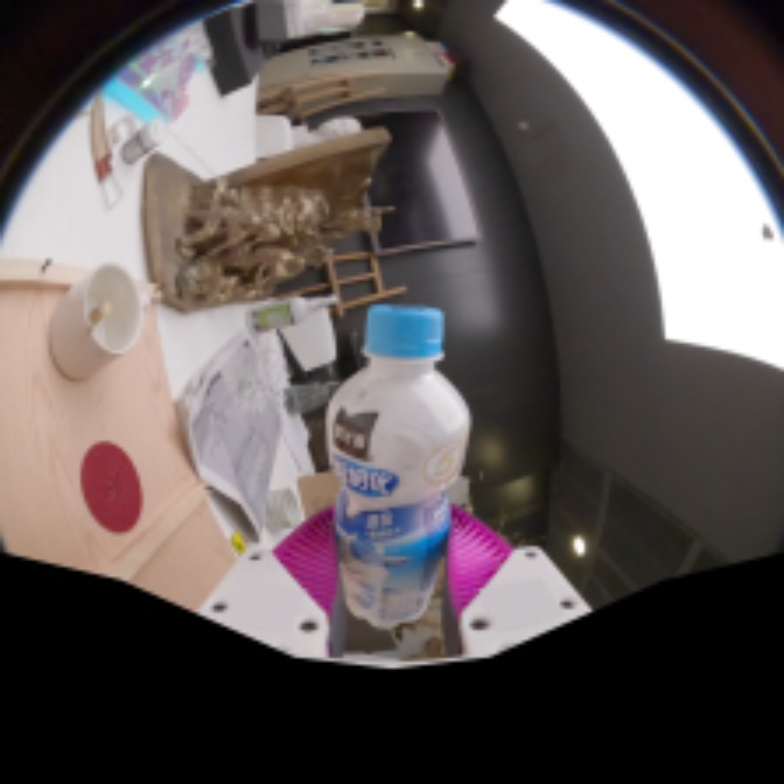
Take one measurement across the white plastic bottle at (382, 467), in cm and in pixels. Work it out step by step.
Physical span ≈ 4.4 cm
Edge pixels: (334, 467), (460, 467)
Span in the image = 460 − 334 = 126 px
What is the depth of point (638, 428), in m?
1.587
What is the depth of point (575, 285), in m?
1.999
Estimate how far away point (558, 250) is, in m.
2.061
